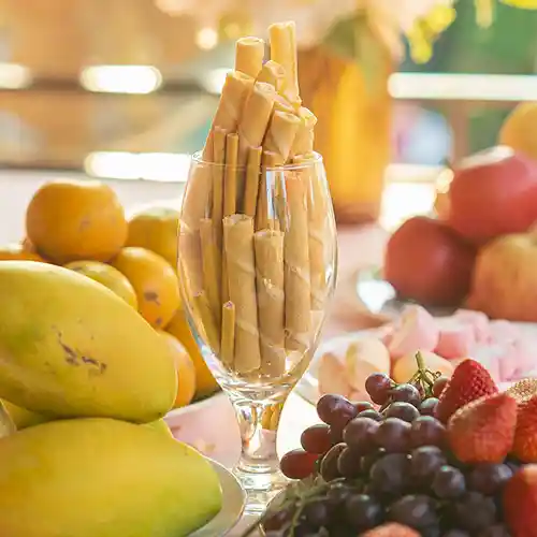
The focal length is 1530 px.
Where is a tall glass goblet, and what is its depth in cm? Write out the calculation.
Pixel: (259, 292)
Edges: (256, 167), (259, 508)
Apparent span = √((259 − 256)² + (508 − 167)²) = 341 px
Actual span ≈ 16.8 cm
Distance from the camera = focal length × actual span / apparent span = 1530 × 16.8 / 341 = 75.4 cm
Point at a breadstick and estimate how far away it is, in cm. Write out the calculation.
Pixel: (296, 267)
Edges: (296, 173), (296, 349)
Apparent span = 349 − 173 = 176 px
Actual span ≈ 8.6 cm
Distance from the camera = focal length × actual span / apparent span = 1530 × 8.6 / 176 = 74.8 cm
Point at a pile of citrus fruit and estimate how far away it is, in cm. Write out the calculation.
Pixel: (118, 261)
Edges: (45, 184), (217, 386)
Apparent span = √((217 − 45)² + (386 − 184)²) = 265 px
Actual span ≈ 15.7 cm
Distance from the camera = focal length × actual span / apparent span = 1530 × 15.7 / 265 = 90.6 cm
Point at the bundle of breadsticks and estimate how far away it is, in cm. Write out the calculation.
Pixel: (257, 216)
Edges: (250, 374), (273, 26)
Apparent span = √((273 − 250)² + (374 − 26)²) = 349 px
Actual span ≈ 17.1 cm
Distance from the camera = focal length × actual span / apparent span = 1530 × 17.1 / 349 = 75.0 cm
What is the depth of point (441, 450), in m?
0.652
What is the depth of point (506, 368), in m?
0.908
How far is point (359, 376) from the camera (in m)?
0.861
